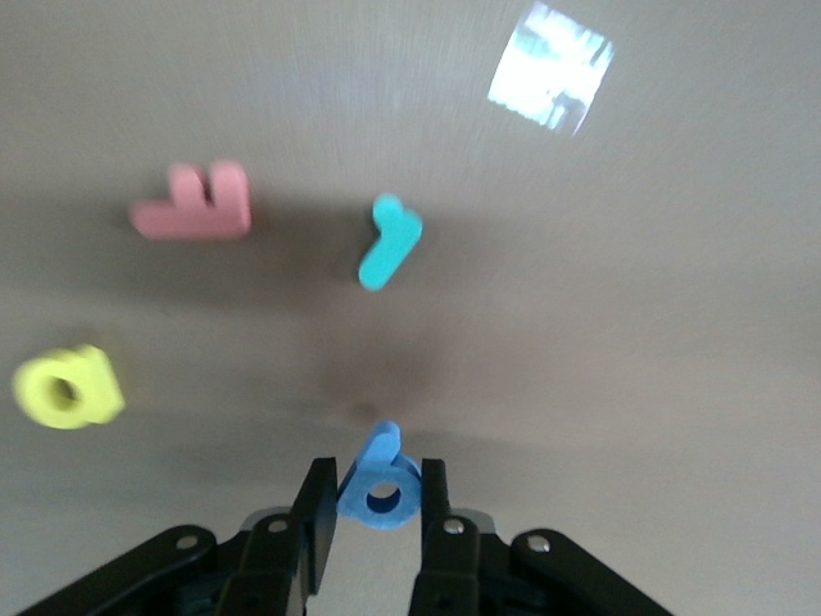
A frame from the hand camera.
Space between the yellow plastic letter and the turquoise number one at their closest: 8.7 centimeters
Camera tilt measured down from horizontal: 73 deg
